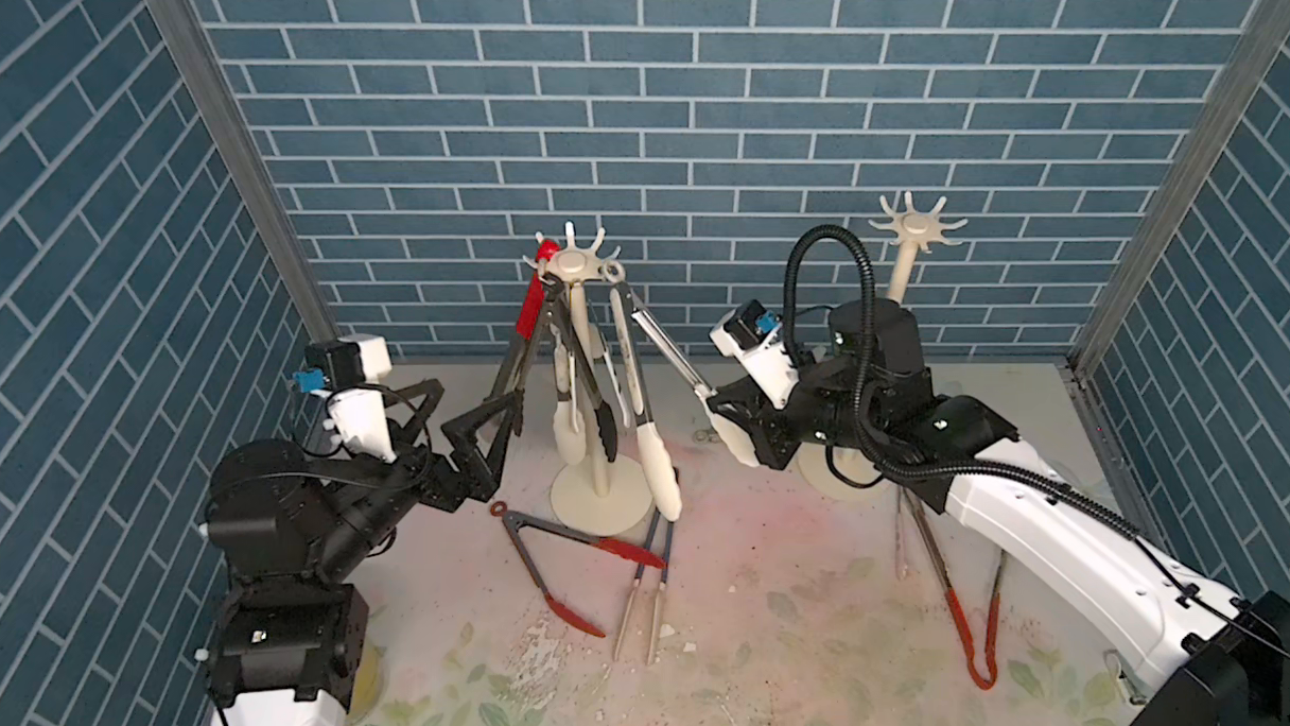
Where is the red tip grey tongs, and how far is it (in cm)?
(631, 552), 100.2 cm
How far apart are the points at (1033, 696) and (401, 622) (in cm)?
75.4
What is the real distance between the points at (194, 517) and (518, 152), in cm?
58.3
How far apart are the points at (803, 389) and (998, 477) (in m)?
0.20
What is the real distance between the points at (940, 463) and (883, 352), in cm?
9.2
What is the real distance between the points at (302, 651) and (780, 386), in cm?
41.9
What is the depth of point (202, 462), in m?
0.91
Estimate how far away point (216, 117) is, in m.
0.93
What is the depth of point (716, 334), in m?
0.68
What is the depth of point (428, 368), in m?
1.24
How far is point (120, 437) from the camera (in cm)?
78.1
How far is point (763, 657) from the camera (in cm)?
92.4
